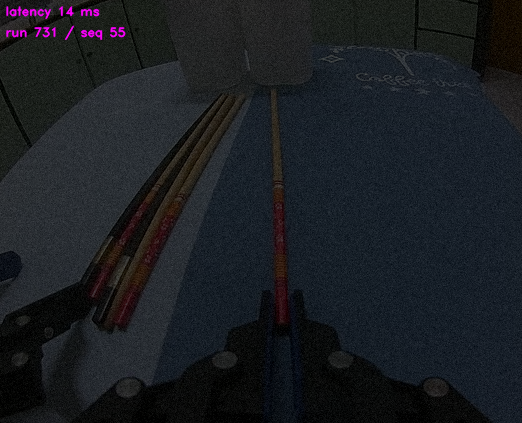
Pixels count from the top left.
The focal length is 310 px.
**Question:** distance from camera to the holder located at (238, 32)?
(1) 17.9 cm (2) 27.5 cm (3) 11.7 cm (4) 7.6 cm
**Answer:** 2

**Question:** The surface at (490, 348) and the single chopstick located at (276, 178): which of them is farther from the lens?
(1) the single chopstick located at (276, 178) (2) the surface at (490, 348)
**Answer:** 1

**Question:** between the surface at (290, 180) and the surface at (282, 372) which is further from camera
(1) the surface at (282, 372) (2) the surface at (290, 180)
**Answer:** 2

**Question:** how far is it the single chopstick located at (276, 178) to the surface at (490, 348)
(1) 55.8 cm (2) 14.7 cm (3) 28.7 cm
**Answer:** 2

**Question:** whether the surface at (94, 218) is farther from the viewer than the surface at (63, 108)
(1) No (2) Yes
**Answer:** 1

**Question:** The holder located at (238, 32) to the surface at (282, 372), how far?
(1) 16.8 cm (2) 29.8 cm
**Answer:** 2

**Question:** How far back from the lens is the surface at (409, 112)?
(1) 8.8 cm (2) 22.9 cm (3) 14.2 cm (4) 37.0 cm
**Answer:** 2

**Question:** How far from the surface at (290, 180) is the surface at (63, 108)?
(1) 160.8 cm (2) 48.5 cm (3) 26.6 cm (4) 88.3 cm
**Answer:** 1

